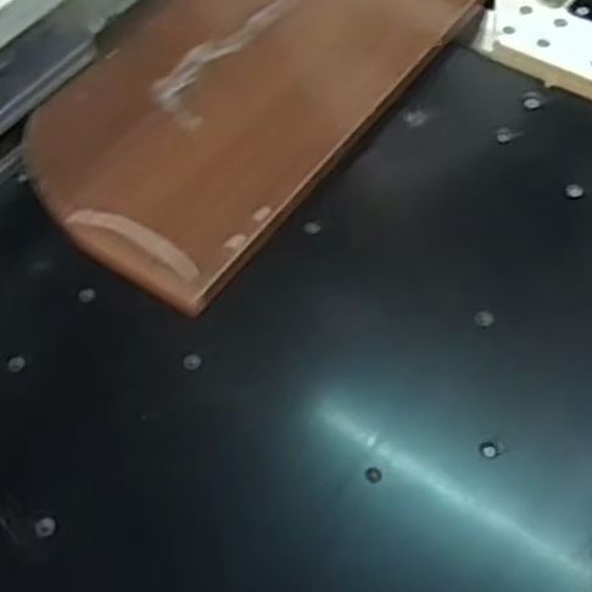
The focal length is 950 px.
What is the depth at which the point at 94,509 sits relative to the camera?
1.919 ft

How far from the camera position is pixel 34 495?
58.5cm

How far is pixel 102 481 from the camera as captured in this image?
59.4 cm

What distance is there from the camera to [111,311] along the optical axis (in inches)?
25.94

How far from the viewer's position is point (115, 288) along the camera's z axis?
2.204 feet

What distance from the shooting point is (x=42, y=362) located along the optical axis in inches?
25.12

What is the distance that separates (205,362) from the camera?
0.647 m

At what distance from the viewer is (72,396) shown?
0.622m
